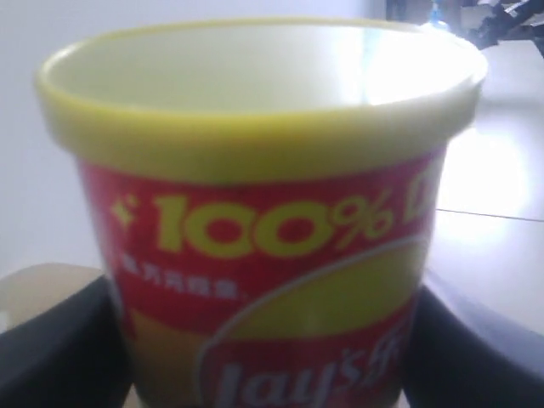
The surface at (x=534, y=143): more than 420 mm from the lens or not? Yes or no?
yes
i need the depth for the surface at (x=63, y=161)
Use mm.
484
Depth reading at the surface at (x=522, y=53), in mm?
1535
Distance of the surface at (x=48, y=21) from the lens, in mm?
461
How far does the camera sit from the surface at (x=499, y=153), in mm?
884
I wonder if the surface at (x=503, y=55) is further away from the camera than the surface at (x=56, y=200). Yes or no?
yes
